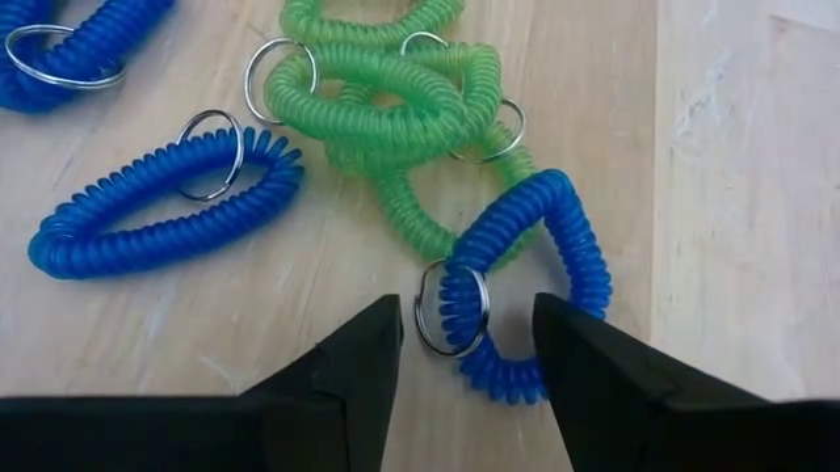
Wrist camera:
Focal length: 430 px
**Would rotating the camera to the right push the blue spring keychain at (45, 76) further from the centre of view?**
yes

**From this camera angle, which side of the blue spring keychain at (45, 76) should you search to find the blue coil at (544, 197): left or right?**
right

